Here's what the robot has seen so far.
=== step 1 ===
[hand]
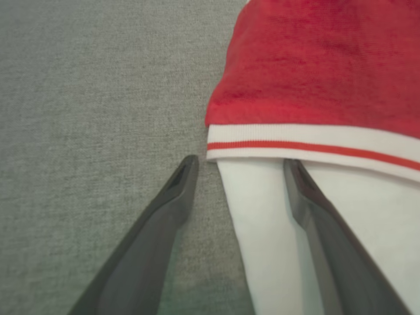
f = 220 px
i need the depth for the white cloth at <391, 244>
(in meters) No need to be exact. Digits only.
0.08
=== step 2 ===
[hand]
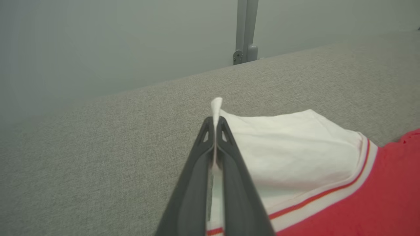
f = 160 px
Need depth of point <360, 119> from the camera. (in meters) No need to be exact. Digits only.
0.17
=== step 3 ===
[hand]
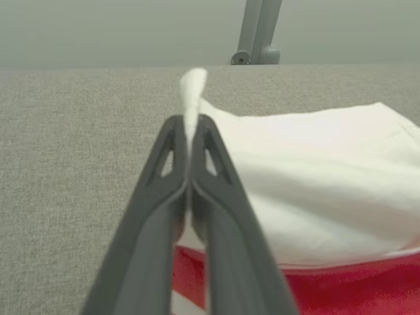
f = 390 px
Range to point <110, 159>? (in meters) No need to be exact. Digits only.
0.25
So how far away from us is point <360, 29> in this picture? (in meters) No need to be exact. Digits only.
0.69
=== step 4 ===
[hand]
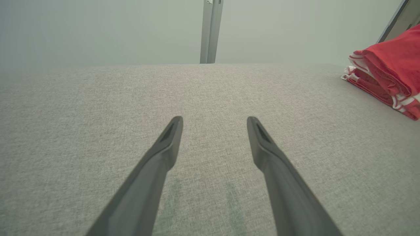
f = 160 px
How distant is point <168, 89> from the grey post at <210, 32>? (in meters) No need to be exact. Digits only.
0.46
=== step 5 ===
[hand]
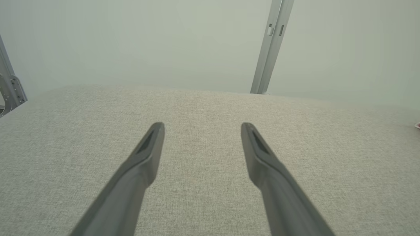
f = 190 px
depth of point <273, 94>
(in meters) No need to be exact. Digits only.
0.78
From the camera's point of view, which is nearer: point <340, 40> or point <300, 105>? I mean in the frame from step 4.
point <300, 105>
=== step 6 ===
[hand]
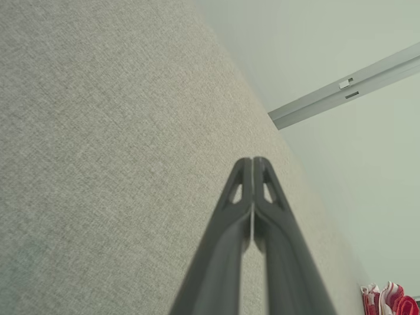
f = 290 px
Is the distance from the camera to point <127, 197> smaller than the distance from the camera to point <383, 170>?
yes
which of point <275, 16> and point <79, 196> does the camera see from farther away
point <275, 16>
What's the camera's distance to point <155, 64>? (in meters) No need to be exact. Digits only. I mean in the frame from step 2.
0.49
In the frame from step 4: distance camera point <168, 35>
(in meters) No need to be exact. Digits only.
0.56
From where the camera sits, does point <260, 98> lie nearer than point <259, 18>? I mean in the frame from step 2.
yes
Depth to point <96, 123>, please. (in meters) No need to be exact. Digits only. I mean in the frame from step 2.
0.20
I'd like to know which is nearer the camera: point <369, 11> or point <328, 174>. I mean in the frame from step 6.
point <369, 11>
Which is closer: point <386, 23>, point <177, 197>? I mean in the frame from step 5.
point <177, 197>
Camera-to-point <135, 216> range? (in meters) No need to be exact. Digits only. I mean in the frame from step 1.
0.09
